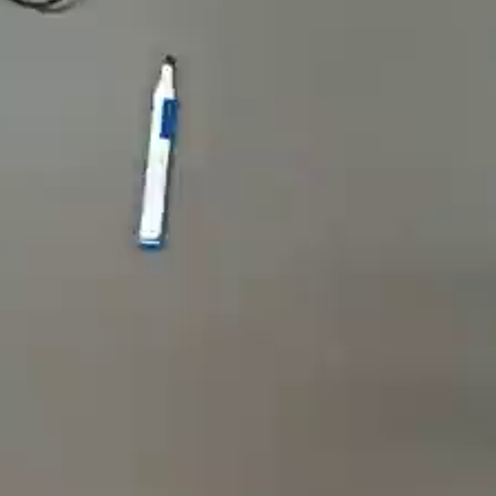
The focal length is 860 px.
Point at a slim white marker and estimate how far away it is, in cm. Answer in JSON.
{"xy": [167, 107], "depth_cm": 61.0}
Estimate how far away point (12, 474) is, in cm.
65.5
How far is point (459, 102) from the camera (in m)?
0.603
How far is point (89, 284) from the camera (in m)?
0.633
